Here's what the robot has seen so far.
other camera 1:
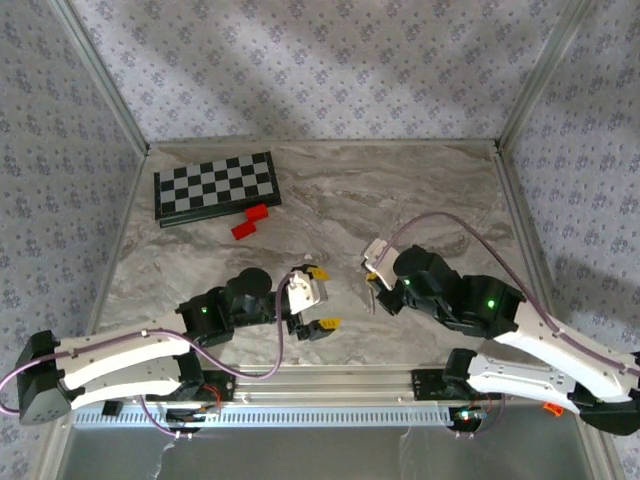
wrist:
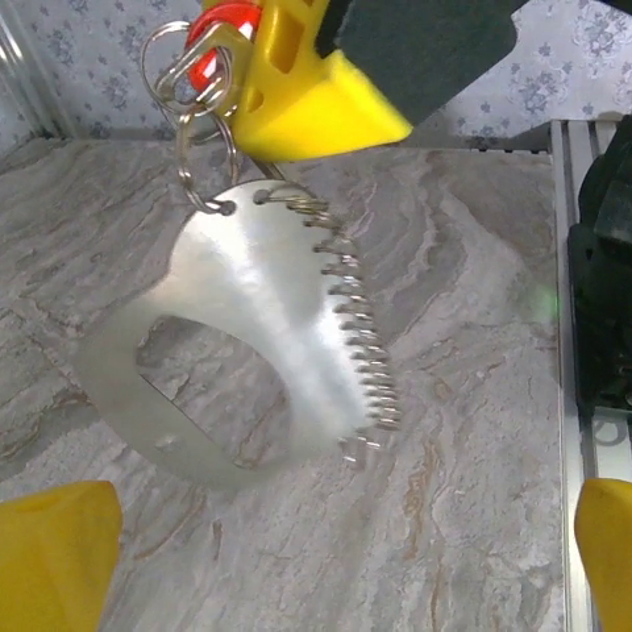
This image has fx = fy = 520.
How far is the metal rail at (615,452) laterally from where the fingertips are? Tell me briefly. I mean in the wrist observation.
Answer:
170 mm to the right or so.
